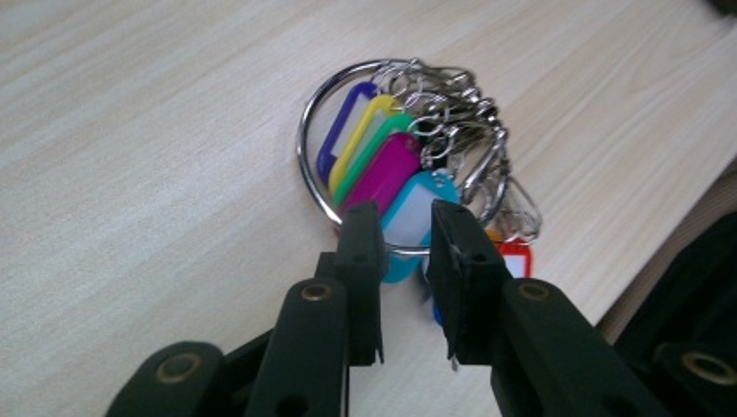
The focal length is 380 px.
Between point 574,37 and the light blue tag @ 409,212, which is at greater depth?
Point 574,37
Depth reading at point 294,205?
About 14.8 centimeters
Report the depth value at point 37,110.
About 12.7 centimeters
